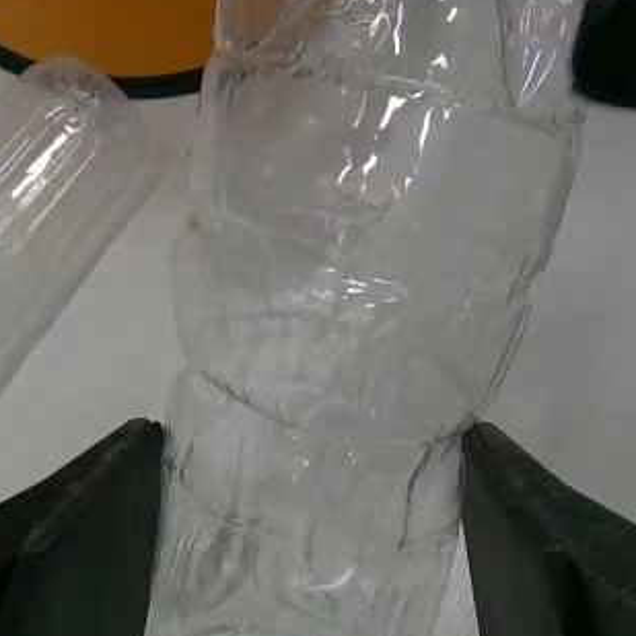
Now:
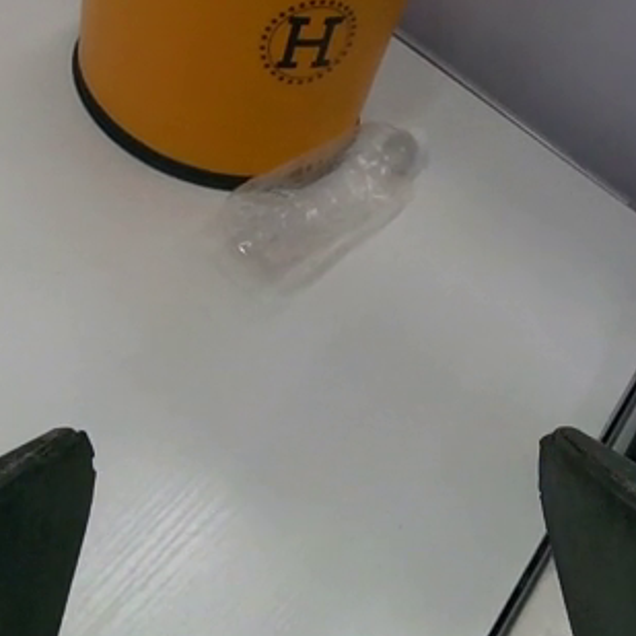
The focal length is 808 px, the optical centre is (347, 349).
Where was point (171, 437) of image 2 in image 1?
hidden
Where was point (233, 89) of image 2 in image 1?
out of view
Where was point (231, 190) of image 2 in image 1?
[168, 96]
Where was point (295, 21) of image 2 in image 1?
out of view
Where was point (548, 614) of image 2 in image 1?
out of view
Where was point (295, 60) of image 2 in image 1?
out of view
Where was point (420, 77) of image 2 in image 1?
out of view
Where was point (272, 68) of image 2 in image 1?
out of view
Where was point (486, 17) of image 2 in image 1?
out of view
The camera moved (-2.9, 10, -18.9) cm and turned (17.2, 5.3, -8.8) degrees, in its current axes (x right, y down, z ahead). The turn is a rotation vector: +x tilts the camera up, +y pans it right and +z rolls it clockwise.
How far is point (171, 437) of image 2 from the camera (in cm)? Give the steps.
Match in image 1: hidden, so can't triangulate
Estimated depth ~ 47.7 cm
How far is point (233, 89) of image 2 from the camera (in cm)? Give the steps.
Match in image 1: out of view, so can't triangulate
Estimated depth ~ 52.9 cm
